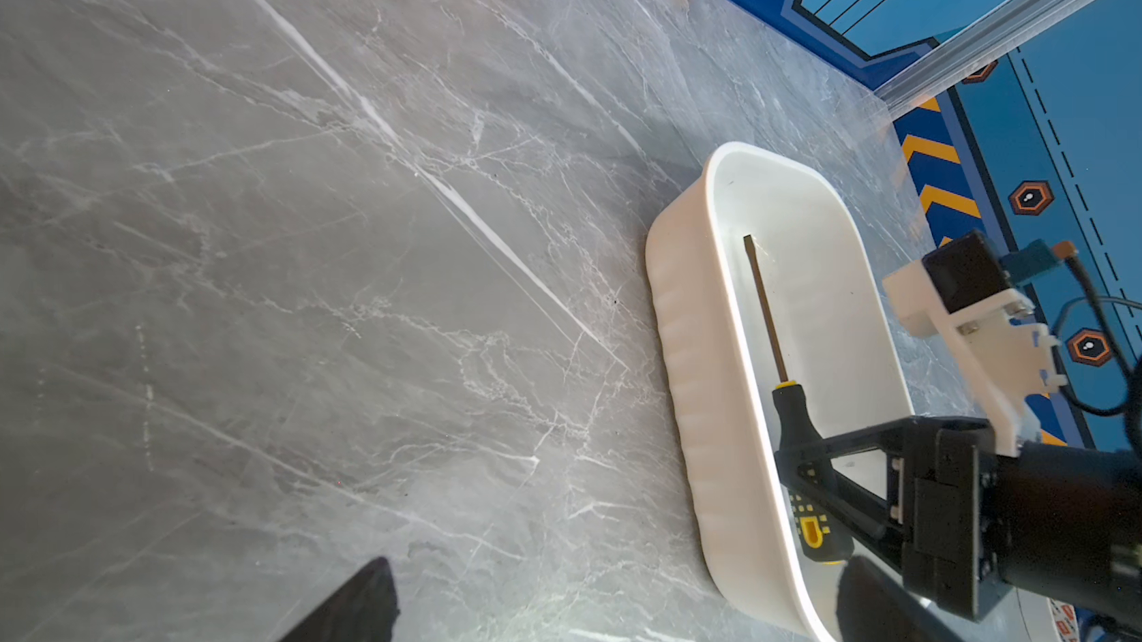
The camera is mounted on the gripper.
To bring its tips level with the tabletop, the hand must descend 10 centimetres.
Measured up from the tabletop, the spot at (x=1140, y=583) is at 16 centimetres.
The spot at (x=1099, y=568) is 15 centimetres above the tabletop.
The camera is 19 centimetres above the tabletop.
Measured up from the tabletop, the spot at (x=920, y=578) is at 10 centimetres.
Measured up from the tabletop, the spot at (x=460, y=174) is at 0 centimetres.
